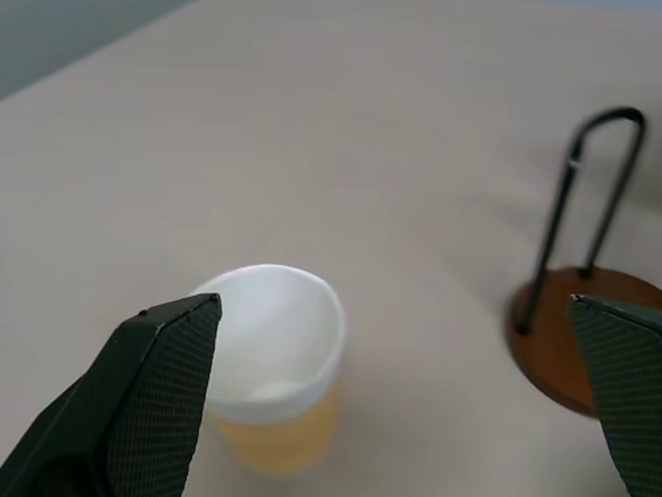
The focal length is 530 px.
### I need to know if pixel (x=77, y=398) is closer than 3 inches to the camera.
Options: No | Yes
Yes

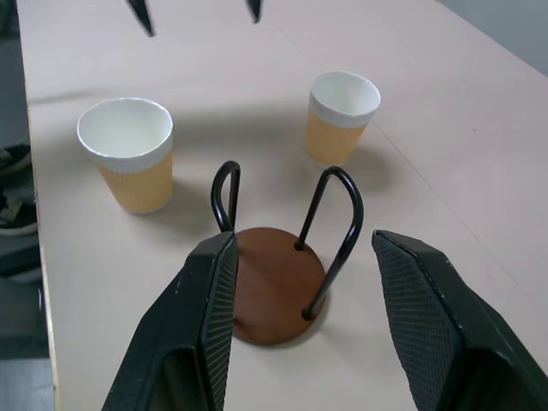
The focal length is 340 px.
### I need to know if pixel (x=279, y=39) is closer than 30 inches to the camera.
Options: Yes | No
Yes

